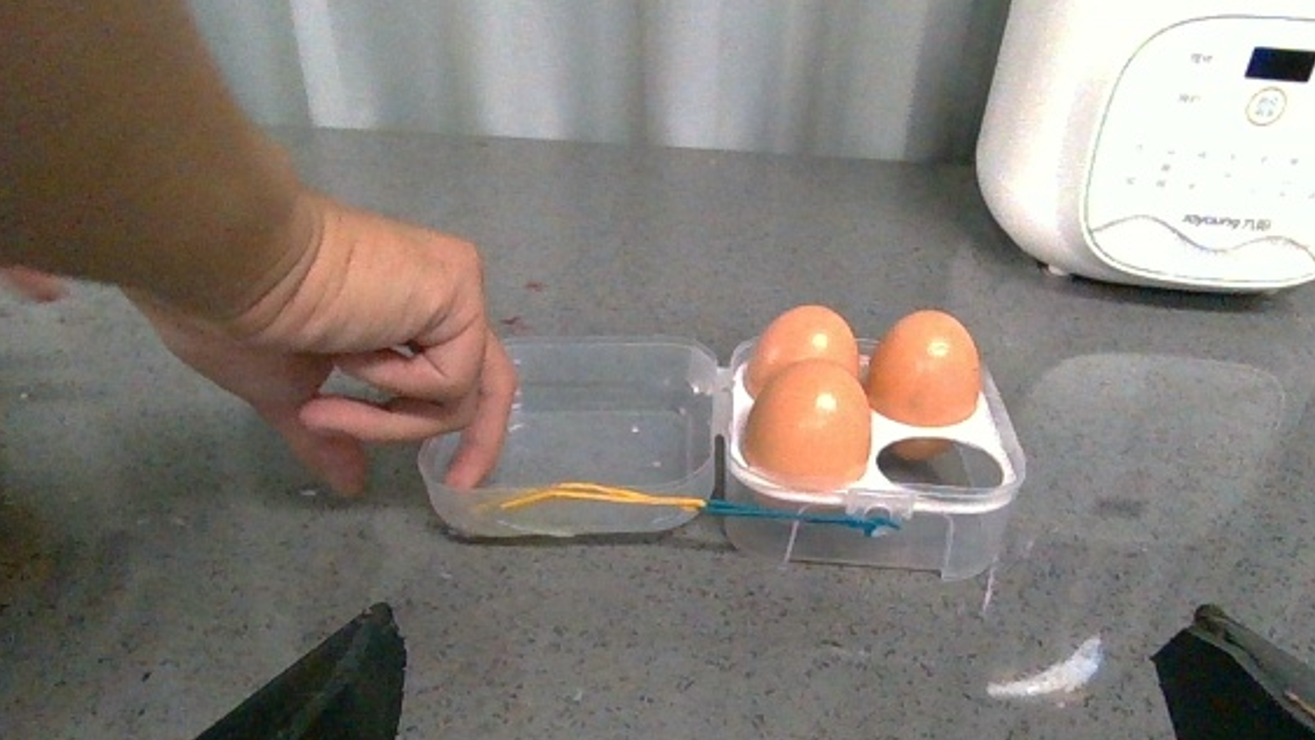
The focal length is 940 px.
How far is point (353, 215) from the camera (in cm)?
25.0
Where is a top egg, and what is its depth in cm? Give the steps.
Position in the image: (811, 330)
Endpoints: (752, 356), (853, 335)
Span in pixels = sqrt((853 - 752)**2 + (356 - 335)**2) = 103 px
Actual span ~ 3.7 cm
Distance from the camera = focal length * actual span / span in pixels = 940 * 3.7 / 103 = 33.8 cm
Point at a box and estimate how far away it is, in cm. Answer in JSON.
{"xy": [615, 412], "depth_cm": 40.2}
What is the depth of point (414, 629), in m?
0.287
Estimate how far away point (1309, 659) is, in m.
0.294
